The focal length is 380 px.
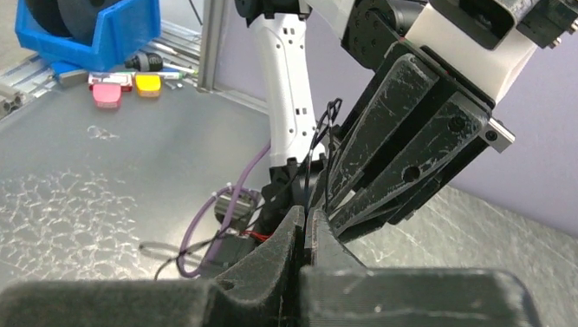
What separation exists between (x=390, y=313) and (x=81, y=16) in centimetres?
82.1

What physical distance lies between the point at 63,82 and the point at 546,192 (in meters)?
0.970

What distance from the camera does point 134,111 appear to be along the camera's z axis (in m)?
0.703

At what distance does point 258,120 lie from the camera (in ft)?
2.526

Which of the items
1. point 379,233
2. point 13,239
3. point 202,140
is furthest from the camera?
point 202,140

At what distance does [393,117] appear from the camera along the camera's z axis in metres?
0.190

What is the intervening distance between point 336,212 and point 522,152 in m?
0.677

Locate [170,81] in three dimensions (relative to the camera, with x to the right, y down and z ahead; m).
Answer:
(-0.236, -0.163, 0.783)

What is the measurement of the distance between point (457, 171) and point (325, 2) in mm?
227

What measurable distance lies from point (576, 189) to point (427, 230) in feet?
1.169

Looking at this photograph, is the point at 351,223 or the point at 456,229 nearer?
the point at 351,223

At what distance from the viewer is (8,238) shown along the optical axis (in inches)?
19.36

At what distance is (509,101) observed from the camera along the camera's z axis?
65.9cm

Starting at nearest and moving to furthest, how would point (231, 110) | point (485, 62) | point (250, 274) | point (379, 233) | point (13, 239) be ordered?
point (250, 274) → point (485, 62) → point (13, 239) → point (379, 233) → point (231, 110)

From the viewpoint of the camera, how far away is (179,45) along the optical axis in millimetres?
878

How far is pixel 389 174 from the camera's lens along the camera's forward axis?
19.4 centimetres

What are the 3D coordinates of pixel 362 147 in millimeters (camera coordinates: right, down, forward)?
(40, -9, 198)

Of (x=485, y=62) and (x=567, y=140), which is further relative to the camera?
(x=567, y=140)

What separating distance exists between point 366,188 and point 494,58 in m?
0.093

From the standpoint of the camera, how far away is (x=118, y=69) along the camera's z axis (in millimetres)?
756

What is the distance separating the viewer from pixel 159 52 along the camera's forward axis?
84.4 cm

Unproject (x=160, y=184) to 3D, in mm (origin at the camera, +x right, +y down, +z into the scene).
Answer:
(-197, 33, 604)

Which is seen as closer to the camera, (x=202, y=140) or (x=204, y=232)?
(x=204, y=232)
